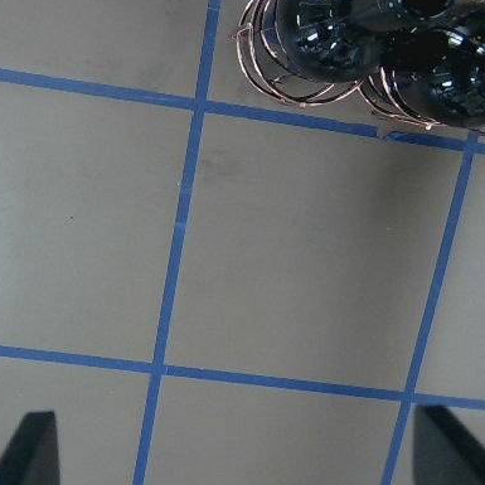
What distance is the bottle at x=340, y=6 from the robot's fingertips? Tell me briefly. 21.9 centimetres, roughly.
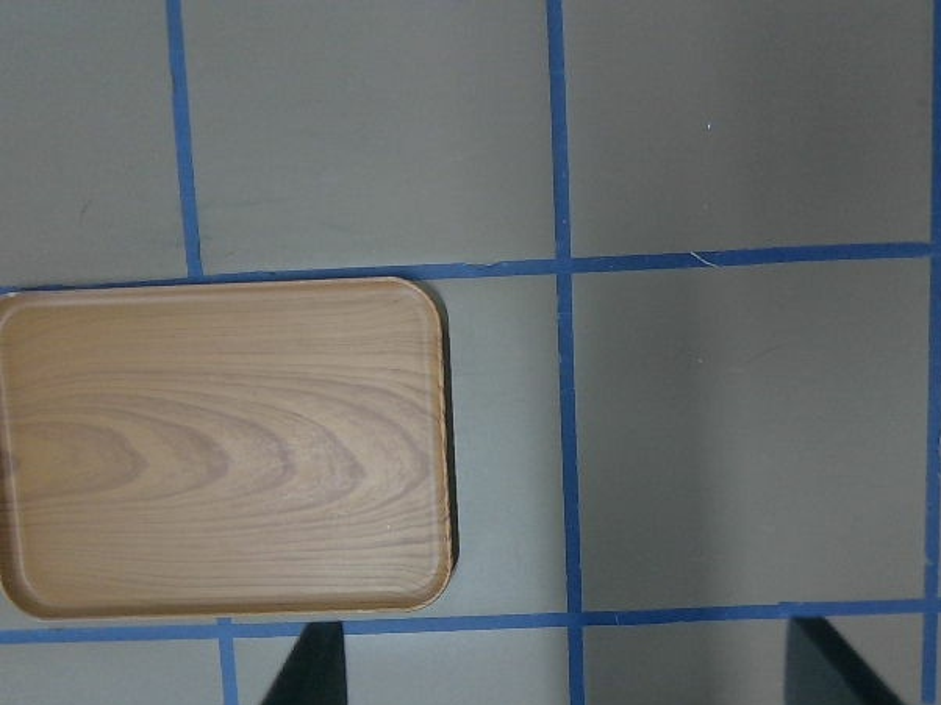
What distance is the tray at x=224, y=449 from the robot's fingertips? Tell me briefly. 38.7 centimetres, roughly.
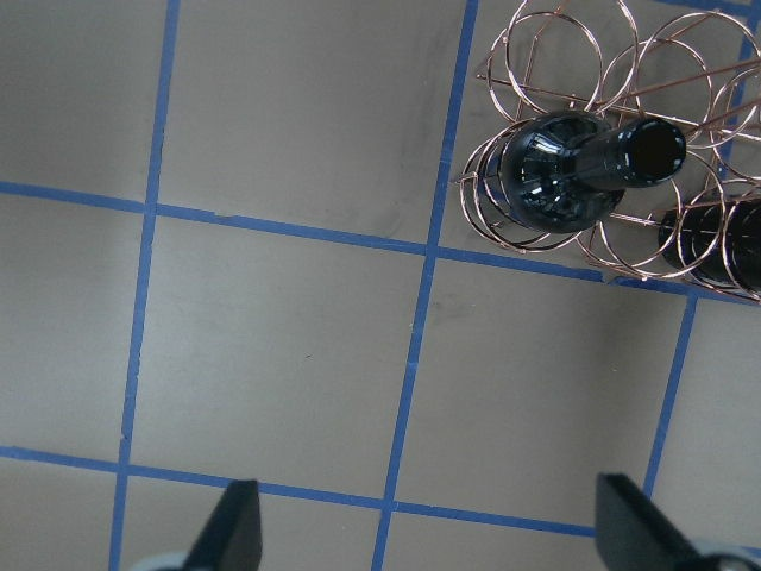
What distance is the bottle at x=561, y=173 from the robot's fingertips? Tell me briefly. 20.2 centimetres, roughly.
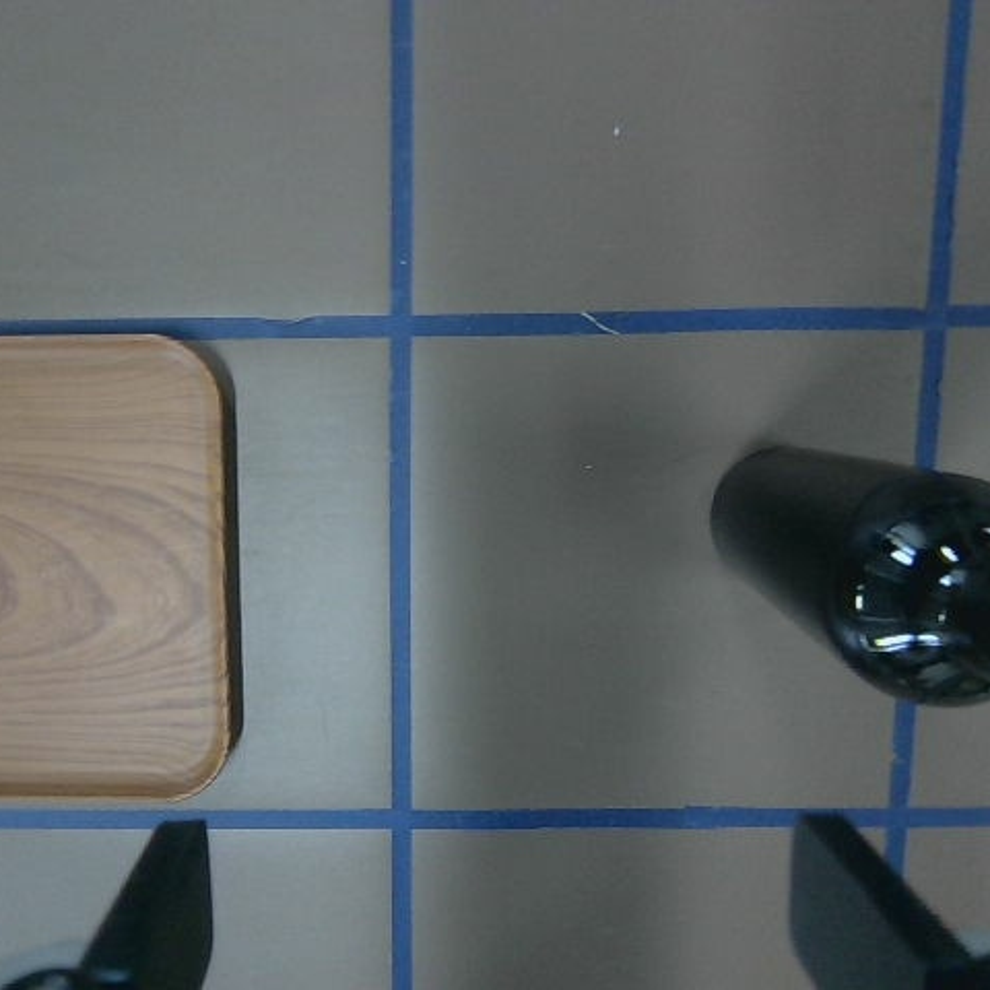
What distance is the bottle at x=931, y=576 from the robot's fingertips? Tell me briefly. 18.6 centimetres, roughly.
